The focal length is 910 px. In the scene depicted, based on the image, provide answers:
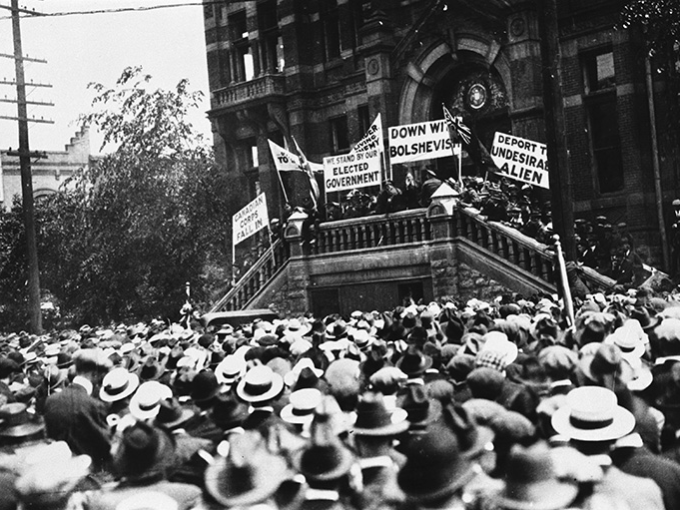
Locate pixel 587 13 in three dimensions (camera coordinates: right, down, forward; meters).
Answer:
(5.36, -5.23, 19.73)

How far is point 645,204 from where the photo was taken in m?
19.3

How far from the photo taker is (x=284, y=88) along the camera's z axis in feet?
88.1

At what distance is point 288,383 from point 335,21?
21.5 metres

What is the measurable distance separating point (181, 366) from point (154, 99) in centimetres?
1981

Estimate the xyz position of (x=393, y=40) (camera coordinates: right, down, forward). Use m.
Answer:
(1.36, -5.42, 23.07)

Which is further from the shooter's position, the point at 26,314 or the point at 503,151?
the point at 26,314

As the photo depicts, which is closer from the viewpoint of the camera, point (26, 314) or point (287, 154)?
point (287, 154)

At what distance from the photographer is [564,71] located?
66.9ft

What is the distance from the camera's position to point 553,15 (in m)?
12.2

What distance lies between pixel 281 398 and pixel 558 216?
7.33 m

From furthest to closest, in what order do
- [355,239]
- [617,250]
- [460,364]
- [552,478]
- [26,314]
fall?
[26,314] > [355,239] > [617,250] > [460,364] > [552,478]

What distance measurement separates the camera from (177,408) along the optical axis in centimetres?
547

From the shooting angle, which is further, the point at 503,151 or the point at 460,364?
the point at 503,151

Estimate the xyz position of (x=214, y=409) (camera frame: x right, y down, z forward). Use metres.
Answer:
(-0.76, 0.94, 5.53)

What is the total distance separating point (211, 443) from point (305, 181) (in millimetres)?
21988

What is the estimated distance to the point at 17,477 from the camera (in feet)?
14.6

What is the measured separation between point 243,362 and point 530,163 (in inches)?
435

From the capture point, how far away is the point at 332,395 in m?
5.34

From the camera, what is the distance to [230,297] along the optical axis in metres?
21.3

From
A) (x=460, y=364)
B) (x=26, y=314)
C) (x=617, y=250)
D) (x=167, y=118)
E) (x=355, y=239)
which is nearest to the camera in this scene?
(x=460, y=364)

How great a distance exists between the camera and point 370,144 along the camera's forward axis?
1915 cm

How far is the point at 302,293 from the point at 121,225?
787 centimetres
